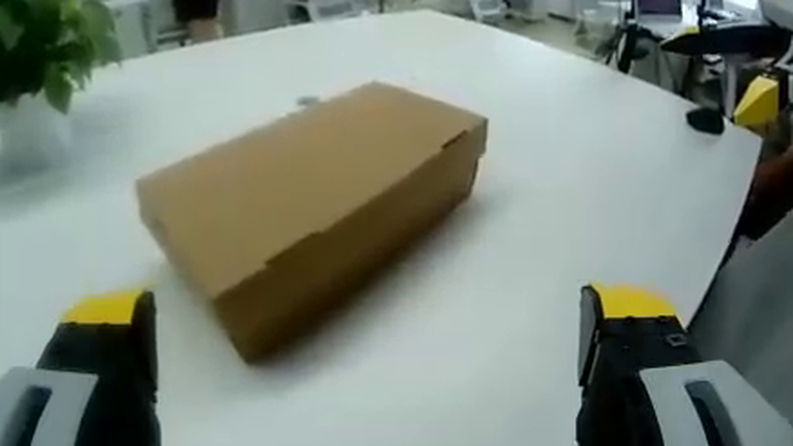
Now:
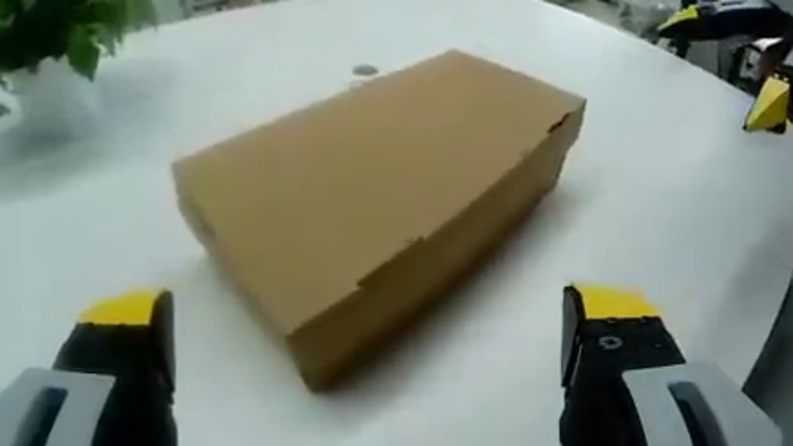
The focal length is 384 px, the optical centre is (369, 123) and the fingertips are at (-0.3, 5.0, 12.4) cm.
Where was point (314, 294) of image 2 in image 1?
[236, 271]
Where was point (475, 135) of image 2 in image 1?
[378, 151]
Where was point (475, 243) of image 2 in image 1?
[382, 241]
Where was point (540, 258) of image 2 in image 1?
[452, 256]
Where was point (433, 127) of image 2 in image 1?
[344, 147]
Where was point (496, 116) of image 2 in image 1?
[402, 136]
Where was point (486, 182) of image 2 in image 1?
[378, 188]
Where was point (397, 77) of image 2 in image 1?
[325, 106]
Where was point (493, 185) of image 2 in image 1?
[385, 191]
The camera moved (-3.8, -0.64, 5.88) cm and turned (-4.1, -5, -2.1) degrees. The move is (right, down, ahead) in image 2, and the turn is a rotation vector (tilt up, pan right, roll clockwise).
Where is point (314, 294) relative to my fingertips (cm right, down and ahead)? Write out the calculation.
Same point in image 1: (236, 271)
Lens distortion: large, but it mostly cancels out here
Without the rotation = (236, 271) rotated by (4.1, 5, 2.1) degrees = (271, 233)
Disparity in y = 233 - 294 = -61 px
Pixels from centre = 233 - 123 = 110 px
Depth = (focal length × move down - pixels from centre × move ahead) / disparity = (384 × (-0.64) - 110 × 5.88) / (-61) = (-245.76 - 646.8) / (-61) = -892.56 / (-61) = 14.6 cm
Right of the camera ≈ -2.3 cm
Down from the camera ≈ 7.0 cm
From the fingertips = (right, down, depth) - fingertips = (-2.3, 7.0, 14.6) - (-0.3, 5.0, 12.4) = (-2.0, 2.0, 2.2) cm
Is that point where the fingertips would close? no
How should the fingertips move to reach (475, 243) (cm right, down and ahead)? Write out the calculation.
Same point in image 1: (382, 241)
Lens distortion: too large to triangulate
Estimated depth ≈ 24.1 cm
Right of the camera ≈ 7.1 cm
Down from the camera ≈ 8.0 cm
From the fingertips = (right, down, depth) - fingertips = (7.1, 8.0, 24.1) - (-0.3, 5.0, 12.4) = (7.4, 3.0, 11.7) cm
Is that point where the fingertips would close? no
